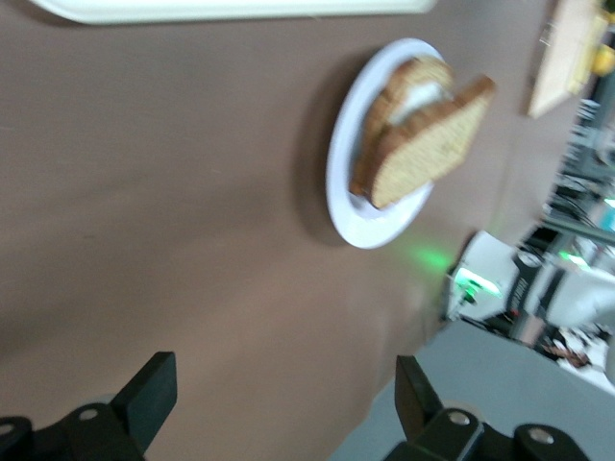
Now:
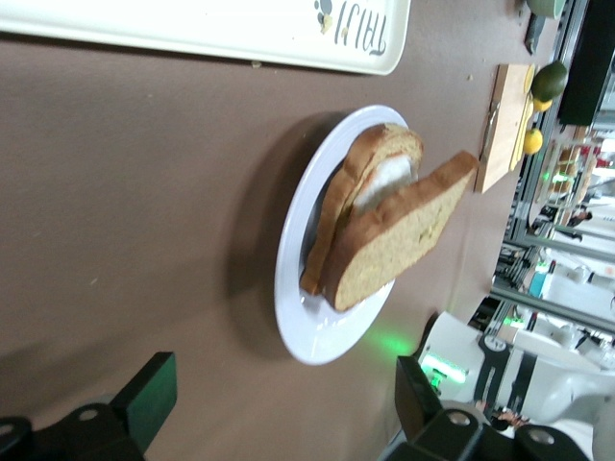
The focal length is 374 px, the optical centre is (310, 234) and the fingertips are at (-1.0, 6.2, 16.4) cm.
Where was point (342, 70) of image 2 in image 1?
[384, 13]
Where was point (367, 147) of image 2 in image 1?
[397, 74]
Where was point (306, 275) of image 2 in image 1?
[353, 180]
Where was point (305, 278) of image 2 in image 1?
[353, 183]
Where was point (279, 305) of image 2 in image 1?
[329, 198]
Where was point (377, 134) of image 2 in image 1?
[406, 64]
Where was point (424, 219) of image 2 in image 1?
[445, 133]
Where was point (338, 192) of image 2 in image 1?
[375, 112]
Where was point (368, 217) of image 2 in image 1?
[396, 130]
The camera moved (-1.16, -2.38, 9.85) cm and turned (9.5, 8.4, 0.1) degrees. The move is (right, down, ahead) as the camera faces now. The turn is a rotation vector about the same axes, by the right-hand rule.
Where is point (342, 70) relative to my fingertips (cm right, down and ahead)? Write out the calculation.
Same point in image 1: (384, 13)
Lens distortion: small, but the shift is too small to rely on once the turn is undone
Depth by eye ≈ 29.0 cm
Right of the camera = (x - centre x) · depth / focal length = (342 - 310) · 29.0 / 374 = 2.5 cm
Down from the camera = (y - centre y) · depth / focal length = (70 - 234) · 29.0 / 374 = -12.7 cm
From the fingertips = (right, down, depth) - fingertips = (2.5, -12.7, 29.0) - (-1.0, 6.2, 16.4) = (3.5, -18.9, 12.6) cm
Would closing now pinch that exact spot? no
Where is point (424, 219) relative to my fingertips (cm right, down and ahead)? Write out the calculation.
Same point in image 1: (445, 133)
Lens distortion: small
Without the rotation = (445, 133) rotated by (-9.5, -8.4, -0.1) degrees = (383, 200)
Disparity in x = 383 - 424 = -41 px
Pixels from centre = 383 - 310 = 73 px
Depth = (focal length · move right - pixels from centre · move ahead) / disparity = (374 · (-1.16) - 73 · 9.85) / (-41) = (-433.84 - 719.05) / (-41) = -1152.89 / (-41) = 28.1 cm
Right of the camera = (x - centre x) · depth / focal length = (424 - 310) · 28.1 / 374 = 8.6 cm
Down from the camera = (y - centre y) · depth / focal length = (219 - 234) · 28.1 / 374 = -1.1 cm
From the fingertips = (right, down, depth) - fingertips = (8.6, -1.1, 28.1) - (-1.0, 6.2, 16.4) = (9.6, -7.3, 11.7) cm
Would closing now pinch that exact spot? no
